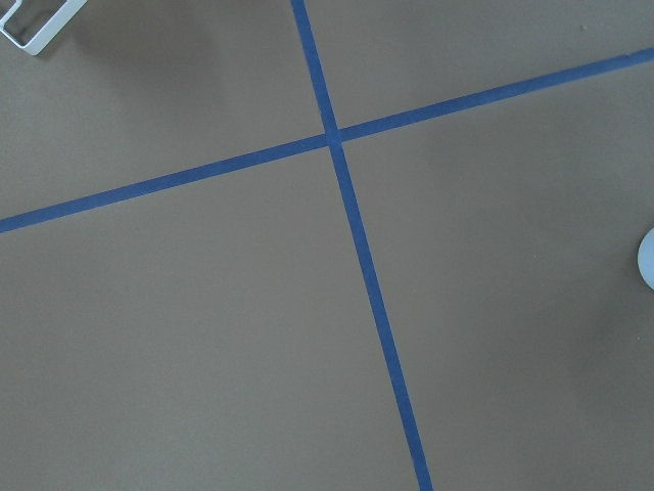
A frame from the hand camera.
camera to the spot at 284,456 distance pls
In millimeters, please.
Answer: 362 mm
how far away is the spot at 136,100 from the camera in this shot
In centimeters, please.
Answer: 35.7 cm
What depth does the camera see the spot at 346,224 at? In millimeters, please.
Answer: 360 mm
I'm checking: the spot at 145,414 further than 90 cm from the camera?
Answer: nope
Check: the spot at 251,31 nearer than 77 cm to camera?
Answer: yep
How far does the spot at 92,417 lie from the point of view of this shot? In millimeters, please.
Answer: 360 mm
